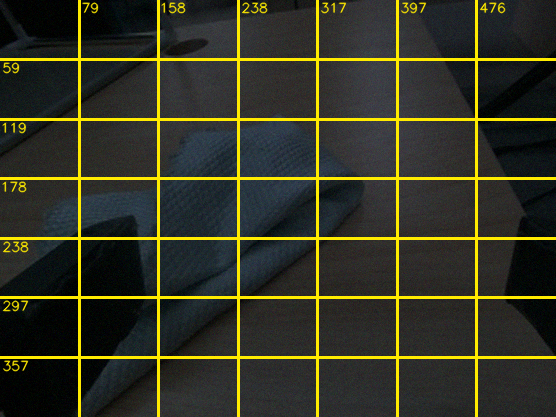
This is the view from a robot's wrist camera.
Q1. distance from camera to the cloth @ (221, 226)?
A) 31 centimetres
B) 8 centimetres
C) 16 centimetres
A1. C

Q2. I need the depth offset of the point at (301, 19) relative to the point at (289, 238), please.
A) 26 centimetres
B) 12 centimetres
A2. A

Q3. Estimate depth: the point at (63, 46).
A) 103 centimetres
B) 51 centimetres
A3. B

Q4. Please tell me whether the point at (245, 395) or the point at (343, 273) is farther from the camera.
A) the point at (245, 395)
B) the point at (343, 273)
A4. B

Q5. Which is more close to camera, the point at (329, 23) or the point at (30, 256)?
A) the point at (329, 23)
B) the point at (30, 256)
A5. B

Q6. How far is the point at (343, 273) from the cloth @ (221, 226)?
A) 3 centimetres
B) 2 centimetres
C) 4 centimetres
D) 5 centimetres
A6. D

